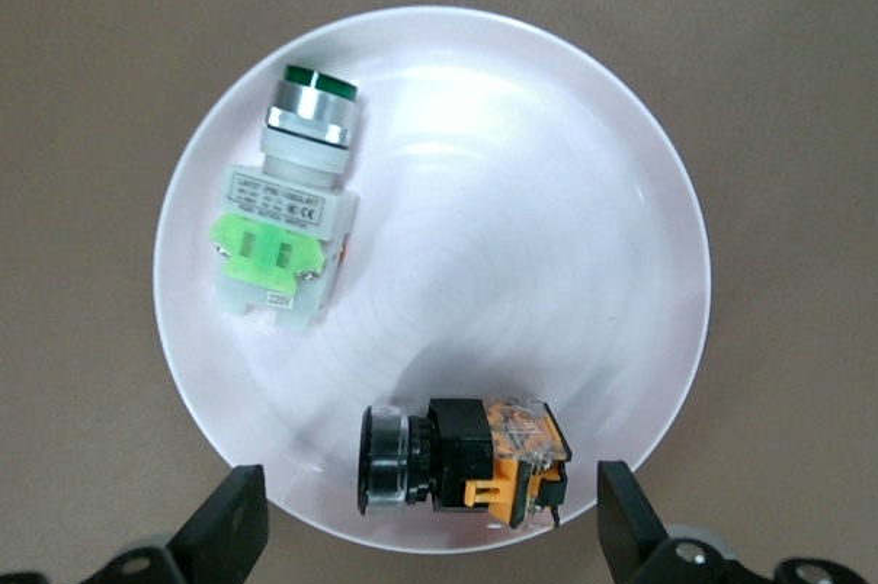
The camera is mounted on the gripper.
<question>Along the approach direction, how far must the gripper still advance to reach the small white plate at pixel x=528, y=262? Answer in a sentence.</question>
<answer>The approach depth from the fingertips to the small white plate at pixel x=528, y=262 is about 4.6 centimetres.</answer>
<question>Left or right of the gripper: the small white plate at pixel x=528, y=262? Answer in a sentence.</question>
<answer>For alignment with the small white plate at pixel x=528, y=262, the direction of travel is right.</answer>
